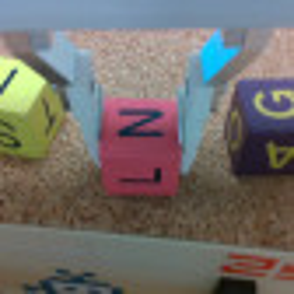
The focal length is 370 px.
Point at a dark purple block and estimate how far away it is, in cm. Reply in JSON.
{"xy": [264, 127], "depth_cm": 16.0}
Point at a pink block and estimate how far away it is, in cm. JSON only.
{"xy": [141, 148], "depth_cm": 16.4}
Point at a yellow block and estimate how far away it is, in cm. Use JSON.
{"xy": [26, 110], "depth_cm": 16.6}
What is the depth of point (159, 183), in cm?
18.3
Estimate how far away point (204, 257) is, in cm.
18.2
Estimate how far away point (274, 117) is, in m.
0.163
